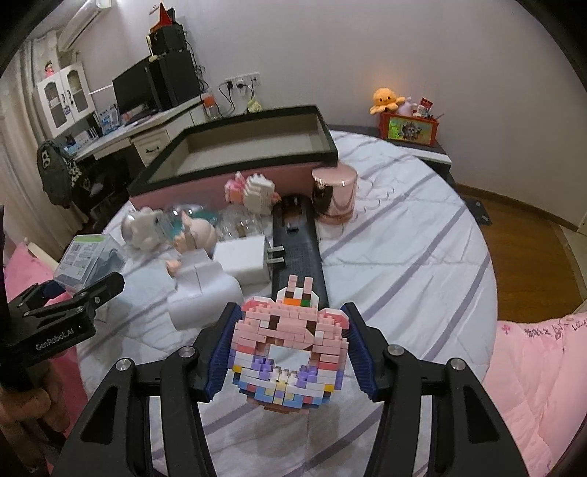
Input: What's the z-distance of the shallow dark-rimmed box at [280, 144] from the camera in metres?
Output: 0.370 m.
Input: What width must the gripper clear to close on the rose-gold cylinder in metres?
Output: 0.043 m.
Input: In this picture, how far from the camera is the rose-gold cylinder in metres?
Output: 0.199 m.
